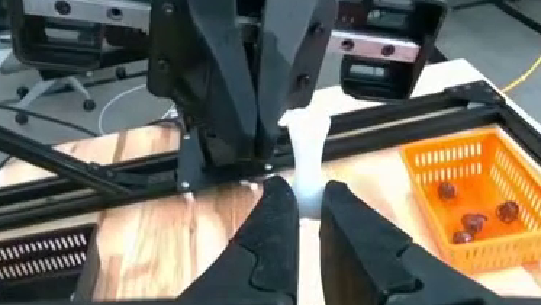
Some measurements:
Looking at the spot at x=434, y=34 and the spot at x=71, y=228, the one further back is the spot at x=71, y=228.
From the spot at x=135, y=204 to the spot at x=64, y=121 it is 217.2 cm.
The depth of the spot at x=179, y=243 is 55.0 cm.
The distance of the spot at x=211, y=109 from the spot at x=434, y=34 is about 11.6 cm.
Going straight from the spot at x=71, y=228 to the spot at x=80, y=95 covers 247.7 cm.
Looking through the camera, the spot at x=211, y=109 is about 16.6 cm away.
